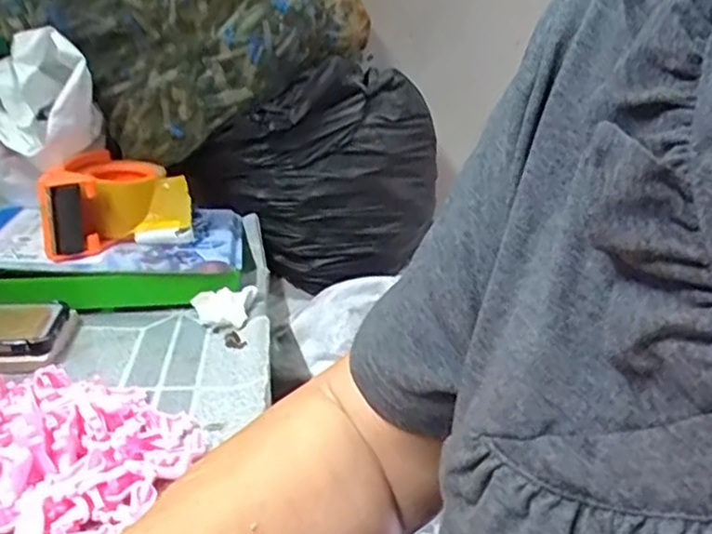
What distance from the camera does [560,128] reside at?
0.244 m

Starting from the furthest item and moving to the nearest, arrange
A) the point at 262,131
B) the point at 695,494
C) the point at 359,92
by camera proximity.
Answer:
1. the point at 359,92
2. the point at 262,131
3. the point at 695,494

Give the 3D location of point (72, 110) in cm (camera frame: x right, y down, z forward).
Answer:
(-25.5, -14.1, 62.8)

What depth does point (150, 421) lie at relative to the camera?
0.462 m

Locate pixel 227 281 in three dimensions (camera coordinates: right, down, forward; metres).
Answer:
(-0.118, 0.013, 0.637)

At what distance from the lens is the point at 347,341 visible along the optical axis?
29.14 inches

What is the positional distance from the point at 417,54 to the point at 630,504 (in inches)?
35.74

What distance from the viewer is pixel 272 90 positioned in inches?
28.33

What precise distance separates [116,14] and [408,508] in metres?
0.527

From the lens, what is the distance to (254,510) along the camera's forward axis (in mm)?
266

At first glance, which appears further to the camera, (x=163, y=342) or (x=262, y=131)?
(x=262, y=131)

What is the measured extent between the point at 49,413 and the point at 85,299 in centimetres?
22.3

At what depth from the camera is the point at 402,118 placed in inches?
33.13

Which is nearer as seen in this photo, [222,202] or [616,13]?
[616,13]

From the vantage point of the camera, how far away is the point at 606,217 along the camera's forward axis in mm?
195

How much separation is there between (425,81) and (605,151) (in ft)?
2.893

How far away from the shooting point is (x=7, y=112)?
2.170ft

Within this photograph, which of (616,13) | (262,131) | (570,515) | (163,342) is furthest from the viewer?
(262,131)

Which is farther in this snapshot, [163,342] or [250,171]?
[250,171]

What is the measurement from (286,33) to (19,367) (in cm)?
41.3

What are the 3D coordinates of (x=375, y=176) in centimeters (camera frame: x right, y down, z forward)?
(2.3, -10.3, 79.2)

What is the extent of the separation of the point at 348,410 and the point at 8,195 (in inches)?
21.78

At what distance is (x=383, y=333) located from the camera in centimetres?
31.5
